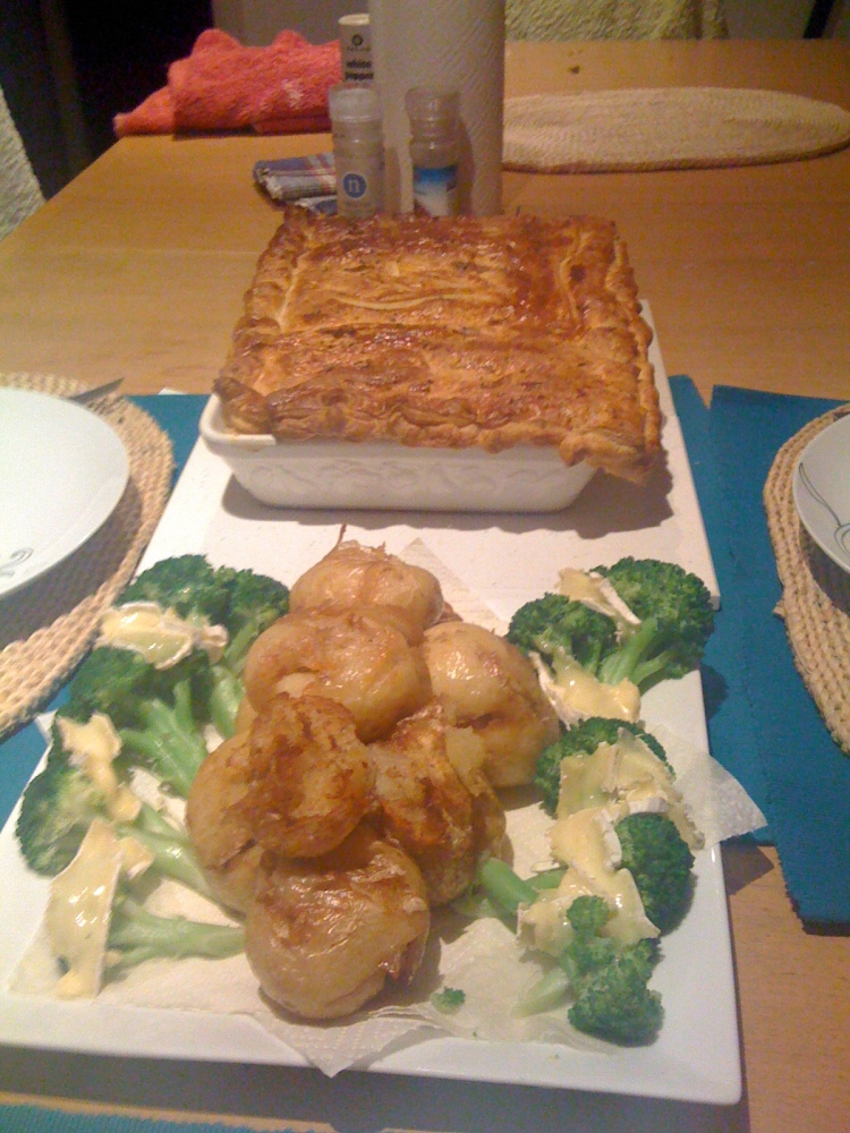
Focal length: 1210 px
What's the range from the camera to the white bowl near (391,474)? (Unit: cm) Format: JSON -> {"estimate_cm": 61.9}
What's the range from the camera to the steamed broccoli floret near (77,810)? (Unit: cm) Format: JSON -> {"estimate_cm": 45.4}
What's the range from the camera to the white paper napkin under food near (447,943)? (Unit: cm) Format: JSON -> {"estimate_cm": 43.6}
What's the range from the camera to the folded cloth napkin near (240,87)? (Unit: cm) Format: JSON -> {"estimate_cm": 114.2}
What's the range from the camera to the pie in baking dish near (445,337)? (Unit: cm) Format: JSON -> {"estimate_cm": 64.8}
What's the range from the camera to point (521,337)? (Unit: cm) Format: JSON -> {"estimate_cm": 64.9}
